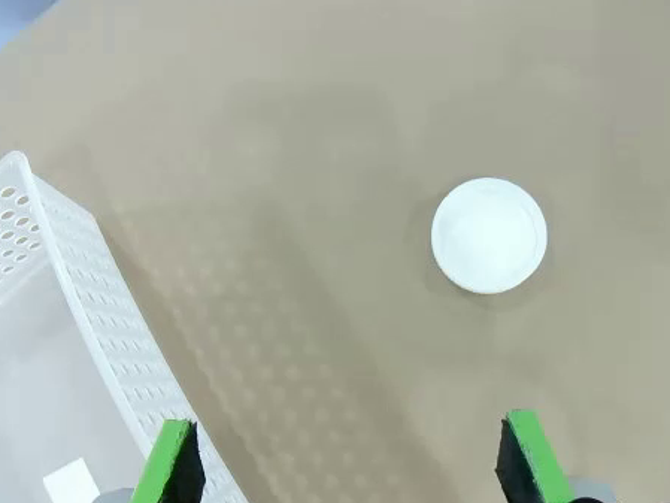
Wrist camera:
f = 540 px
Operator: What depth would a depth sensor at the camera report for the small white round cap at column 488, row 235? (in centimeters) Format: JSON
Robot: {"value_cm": 24.1}
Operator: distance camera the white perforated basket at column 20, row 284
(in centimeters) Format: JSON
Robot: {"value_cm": 27.2}
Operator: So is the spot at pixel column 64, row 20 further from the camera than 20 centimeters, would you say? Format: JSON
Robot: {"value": true}
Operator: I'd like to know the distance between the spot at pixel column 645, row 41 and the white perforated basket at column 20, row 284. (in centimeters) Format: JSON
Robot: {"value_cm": 38.1}
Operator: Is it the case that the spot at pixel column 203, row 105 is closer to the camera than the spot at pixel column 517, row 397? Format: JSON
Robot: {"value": false}
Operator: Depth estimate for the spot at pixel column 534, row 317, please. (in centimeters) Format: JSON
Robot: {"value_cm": 24.1}
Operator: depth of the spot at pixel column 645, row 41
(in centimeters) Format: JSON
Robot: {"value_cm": 25.7}
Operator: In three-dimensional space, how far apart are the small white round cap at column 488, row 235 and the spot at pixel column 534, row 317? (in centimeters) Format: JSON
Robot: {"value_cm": 4.5}
